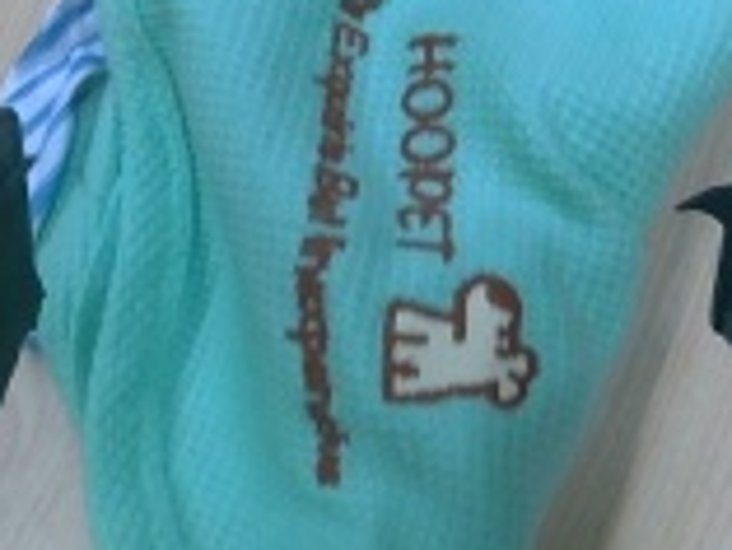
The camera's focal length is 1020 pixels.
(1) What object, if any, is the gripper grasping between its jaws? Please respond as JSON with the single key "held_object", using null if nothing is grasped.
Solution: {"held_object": null}
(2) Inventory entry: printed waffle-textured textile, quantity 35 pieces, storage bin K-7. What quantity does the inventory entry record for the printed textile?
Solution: 35 pieces
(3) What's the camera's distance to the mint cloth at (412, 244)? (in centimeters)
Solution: 16.1cm
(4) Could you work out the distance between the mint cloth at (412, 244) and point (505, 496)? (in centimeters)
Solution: 4.0cm
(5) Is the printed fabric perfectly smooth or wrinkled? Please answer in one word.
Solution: Wrinkled
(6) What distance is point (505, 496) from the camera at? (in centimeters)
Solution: 15.5cm
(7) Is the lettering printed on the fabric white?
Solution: No, it is brown.
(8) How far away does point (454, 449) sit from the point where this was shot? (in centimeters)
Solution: 15.4cm
